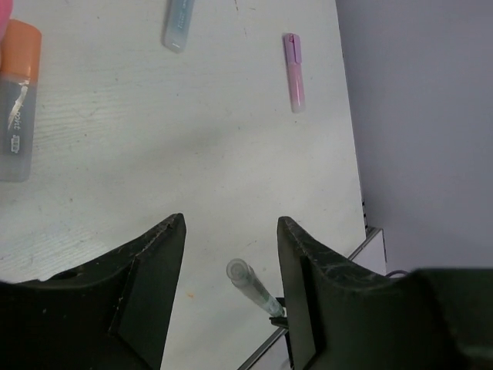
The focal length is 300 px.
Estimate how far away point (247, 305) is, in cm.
42.3
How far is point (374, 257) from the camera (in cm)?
71.1
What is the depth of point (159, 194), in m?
0.32
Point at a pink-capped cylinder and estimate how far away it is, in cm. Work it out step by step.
Pixel: (291, 40)
Edge pixels: (291, 33), (299, 112)
Size in pixels = sqrt((299 - 291)^2 + (112 - 33)^2) = 79 px
True size ≈ 11.8 cm
Distance from the camera = focal length * true size / size in pixels = 300 * 11.8 / 79 = 44.8 cm
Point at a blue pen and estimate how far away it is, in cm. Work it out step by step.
Pixel: (175, 44)
Edge pixels: (167, 23), (189, 27)
Size in pixels = sqrt((189 - 167)^2 + (27 - 23)^2) = 22 px
True size ≈ 2.3 cm
Distance from the camera = focal length * true size / size in pixels = 300 * 2.3 / 22 = 31.4 cm
